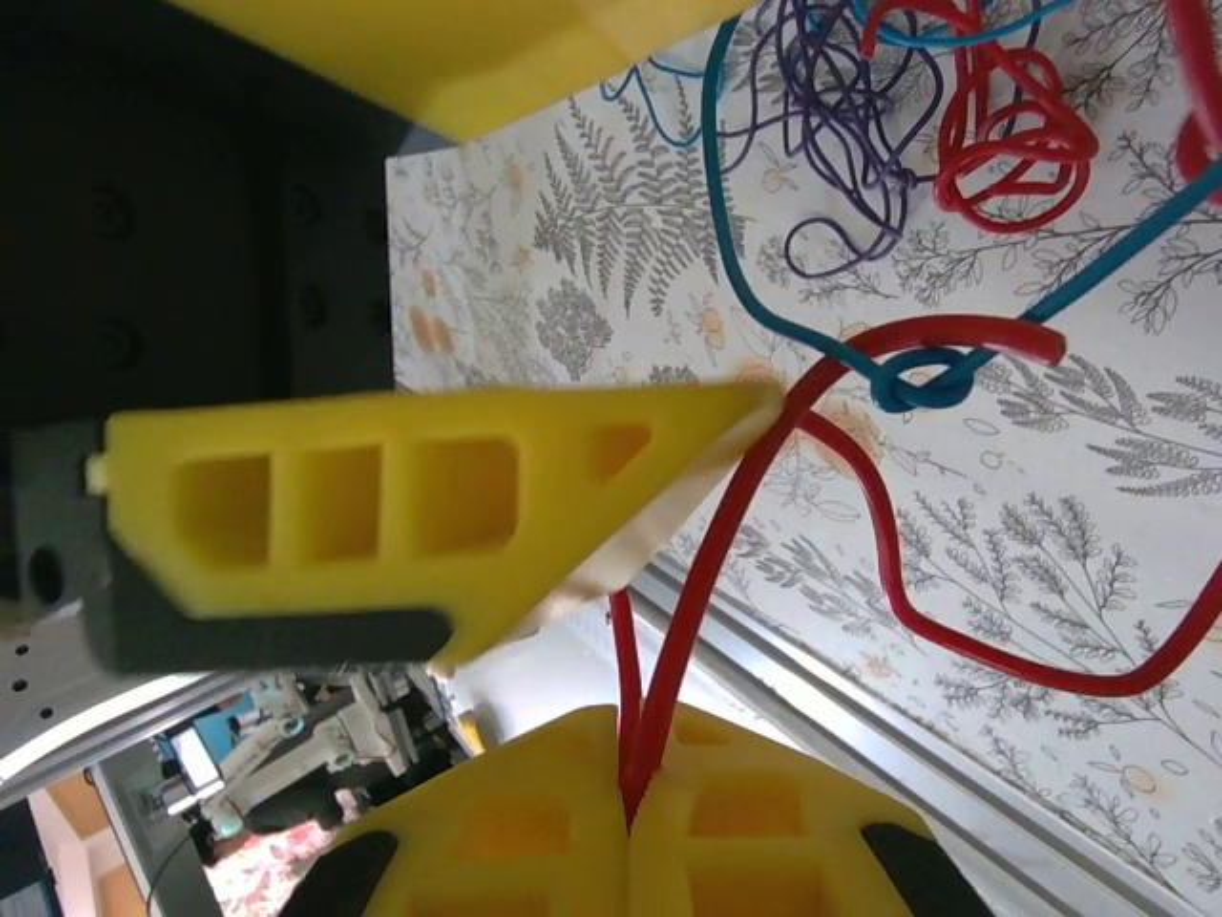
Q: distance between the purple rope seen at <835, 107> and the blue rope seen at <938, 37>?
About 40 mm
